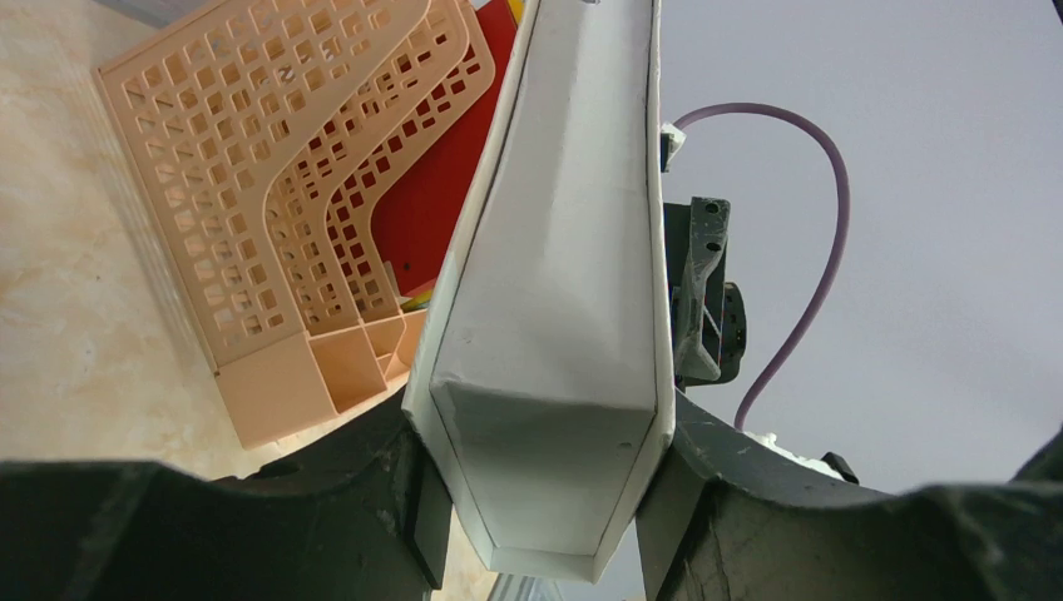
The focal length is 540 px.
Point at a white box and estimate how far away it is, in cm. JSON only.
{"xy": [540, 400], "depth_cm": 9.0}
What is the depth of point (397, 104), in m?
0.460
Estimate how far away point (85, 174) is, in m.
0.381
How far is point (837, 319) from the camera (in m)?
0.764
